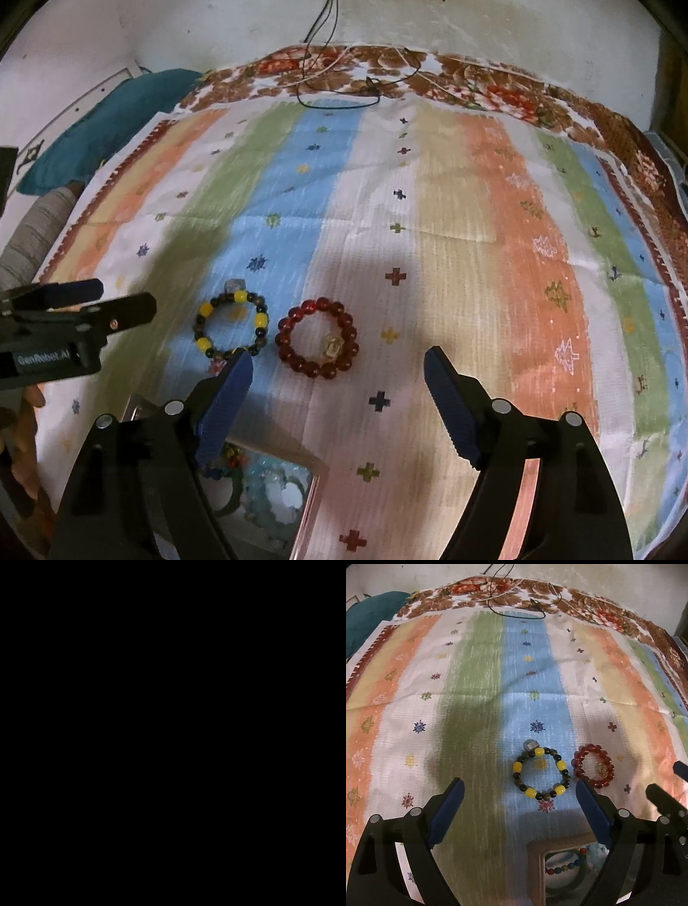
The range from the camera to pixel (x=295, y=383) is 206 mm.
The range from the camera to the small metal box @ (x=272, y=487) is 153 mm.
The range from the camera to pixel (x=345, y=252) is 272 mm.
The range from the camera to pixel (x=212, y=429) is 67 mm.
